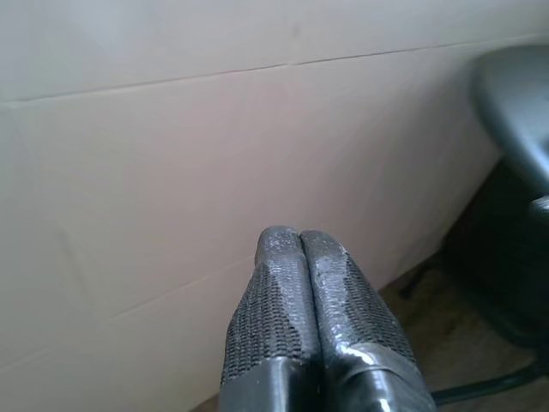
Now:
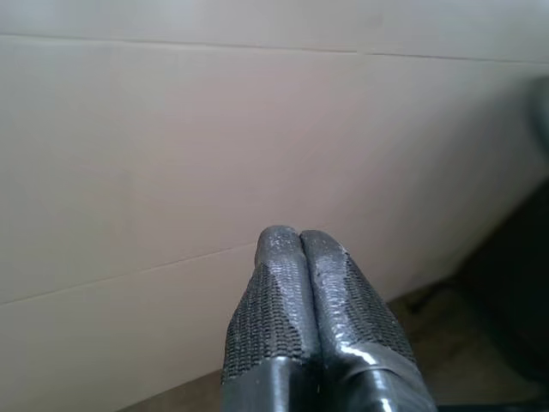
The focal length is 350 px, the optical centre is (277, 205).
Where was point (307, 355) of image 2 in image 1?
on the gripper
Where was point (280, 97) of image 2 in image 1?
[152, 147]
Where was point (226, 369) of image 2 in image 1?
on the gripper
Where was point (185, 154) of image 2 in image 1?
[74, 222]
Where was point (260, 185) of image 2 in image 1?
[163, 226]
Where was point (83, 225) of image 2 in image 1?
out of view
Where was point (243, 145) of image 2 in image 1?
[131, 197]
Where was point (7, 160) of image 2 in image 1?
out of view
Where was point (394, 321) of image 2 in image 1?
on the gripper
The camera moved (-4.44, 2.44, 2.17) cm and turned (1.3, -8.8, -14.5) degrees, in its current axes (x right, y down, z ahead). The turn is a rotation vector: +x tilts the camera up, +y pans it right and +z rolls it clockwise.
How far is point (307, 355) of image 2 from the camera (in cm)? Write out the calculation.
In image 1: it moves with the camera, so can't triangulate
Depth ≈ 5.7 cm
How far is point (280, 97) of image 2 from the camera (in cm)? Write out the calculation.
In image 1: (152, 147)
Lens distortion: small
Without the rotation = (152, 147) rotated by (-1.3, 8.8, 14.5) degrees = (226, 136)
Parallax in x = 226 - 280 = -54 px
Pixels from centre = 226 - 277 = -51 px
Depth = (focal length × move right - pixels from centre × move ahead) / parallax = (350 × (-4.44) - (-51) × 2.17) / (-54) = (-1554 - (-110.67)) / (-54) = -1443.33 / (-54) = 26.7 cm
